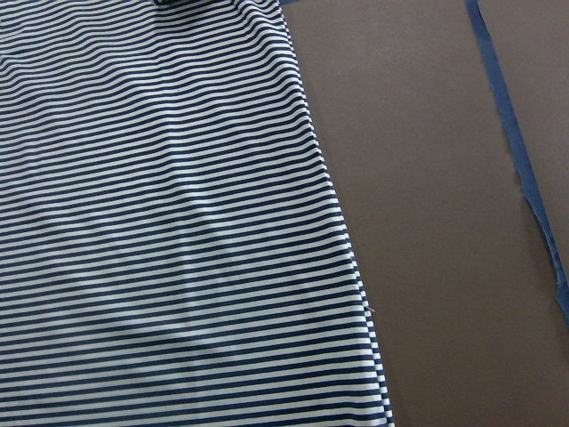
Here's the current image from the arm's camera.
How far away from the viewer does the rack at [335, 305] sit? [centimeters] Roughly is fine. rack not visible
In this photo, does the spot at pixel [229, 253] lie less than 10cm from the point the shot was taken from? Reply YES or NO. NO
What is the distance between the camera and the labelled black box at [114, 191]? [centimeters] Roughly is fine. no labelled black box in view
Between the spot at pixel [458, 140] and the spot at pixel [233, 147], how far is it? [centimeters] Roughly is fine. 16
